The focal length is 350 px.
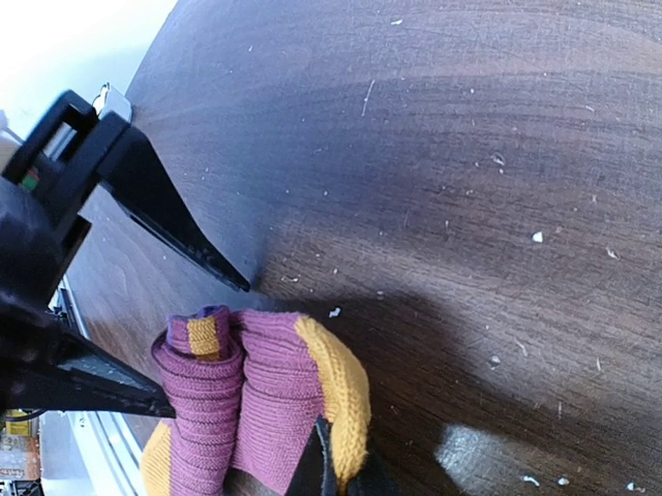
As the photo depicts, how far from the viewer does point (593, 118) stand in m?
0.083

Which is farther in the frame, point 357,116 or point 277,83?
point 277,83

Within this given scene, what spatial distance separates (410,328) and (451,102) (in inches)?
3.12

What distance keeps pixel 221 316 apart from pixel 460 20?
0.153 m

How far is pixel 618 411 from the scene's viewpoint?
0.063 metres

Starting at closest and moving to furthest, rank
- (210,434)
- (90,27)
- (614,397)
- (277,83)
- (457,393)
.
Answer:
(614,397)
(457,393)
(210,434)
(277,83)
(90,27)

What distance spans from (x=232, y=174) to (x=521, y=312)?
15.7 cm

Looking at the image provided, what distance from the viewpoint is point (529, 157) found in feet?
0.308

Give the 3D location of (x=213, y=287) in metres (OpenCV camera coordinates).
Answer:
(-0.062, 0.021, 0.170)

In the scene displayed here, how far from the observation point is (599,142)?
81 millimetres

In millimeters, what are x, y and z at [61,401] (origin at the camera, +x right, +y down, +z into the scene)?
(-95, 54, 87)

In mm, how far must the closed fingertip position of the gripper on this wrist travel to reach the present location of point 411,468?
26

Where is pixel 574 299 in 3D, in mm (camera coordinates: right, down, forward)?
(64, 14, 78)

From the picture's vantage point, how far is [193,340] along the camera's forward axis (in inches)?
4.64

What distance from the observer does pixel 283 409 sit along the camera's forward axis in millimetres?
106

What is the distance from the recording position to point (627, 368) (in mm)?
65

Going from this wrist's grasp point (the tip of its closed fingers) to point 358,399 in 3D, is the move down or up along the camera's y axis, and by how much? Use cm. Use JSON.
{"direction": "up", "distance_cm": 2.1}

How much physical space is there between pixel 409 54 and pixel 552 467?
15.6 centimetres

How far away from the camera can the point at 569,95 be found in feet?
0.289

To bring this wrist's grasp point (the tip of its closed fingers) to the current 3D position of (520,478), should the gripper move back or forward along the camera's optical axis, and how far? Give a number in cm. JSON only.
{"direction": "back", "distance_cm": 1.9}

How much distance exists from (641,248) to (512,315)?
42mm

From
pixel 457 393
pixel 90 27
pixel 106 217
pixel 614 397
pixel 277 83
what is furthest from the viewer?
pixel 90 27

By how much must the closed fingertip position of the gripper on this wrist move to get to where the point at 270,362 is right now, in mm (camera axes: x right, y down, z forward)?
(-23, -16, 19)

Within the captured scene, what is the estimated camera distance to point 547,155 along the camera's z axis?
90mm

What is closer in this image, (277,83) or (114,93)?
(277,83)

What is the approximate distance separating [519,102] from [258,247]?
121 millimetres

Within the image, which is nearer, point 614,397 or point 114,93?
point 614,397
